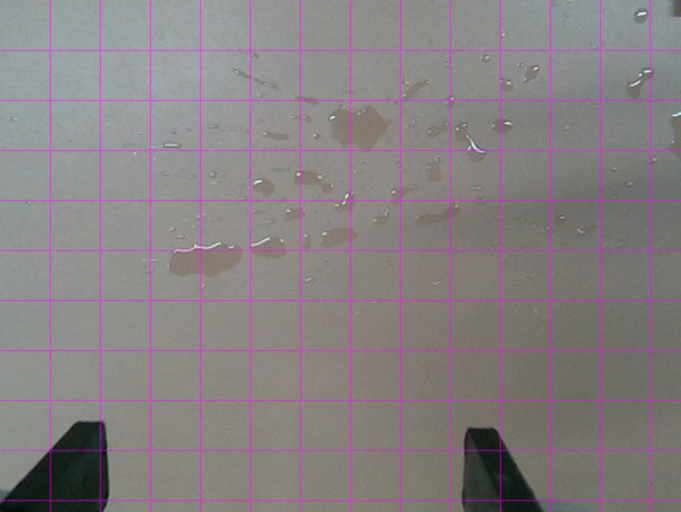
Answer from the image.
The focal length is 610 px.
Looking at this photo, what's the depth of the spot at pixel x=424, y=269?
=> 60.7 cm.
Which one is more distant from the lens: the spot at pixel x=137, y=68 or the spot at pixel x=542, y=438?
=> The spot at pixel x=542, y=438.
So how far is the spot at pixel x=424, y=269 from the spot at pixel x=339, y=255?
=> 8.5 cm.
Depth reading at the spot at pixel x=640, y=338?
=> 62.9 cm.
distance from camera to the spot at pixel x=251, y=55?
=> 54.6 cm.
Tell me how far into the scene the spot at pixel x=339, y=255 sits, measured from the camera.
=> 60.2 cm.
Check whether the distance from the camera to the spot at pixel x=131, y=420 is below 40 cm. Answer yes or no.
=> No.
